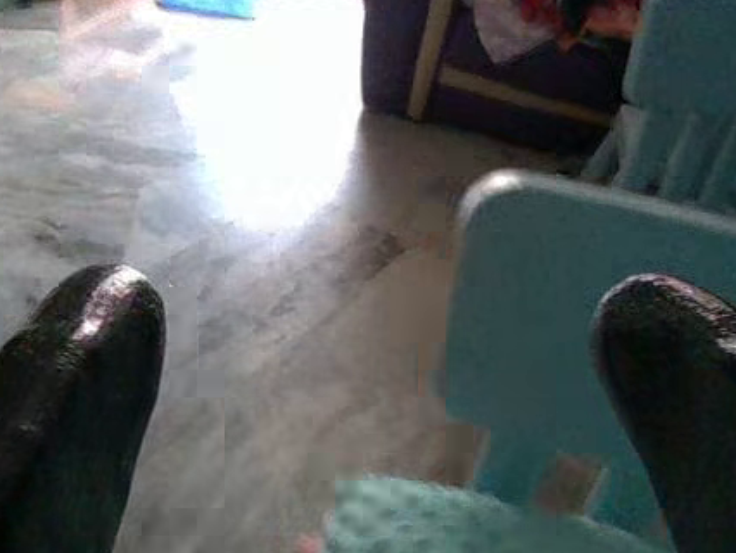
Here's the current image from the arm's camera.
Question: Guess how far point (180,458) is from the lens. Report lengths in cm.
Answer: 104.3 centimetres

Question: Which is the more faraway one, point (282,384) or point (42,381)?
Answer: point (282,384)

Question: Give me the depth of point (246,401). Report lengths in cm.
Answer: 115.2 centimetres

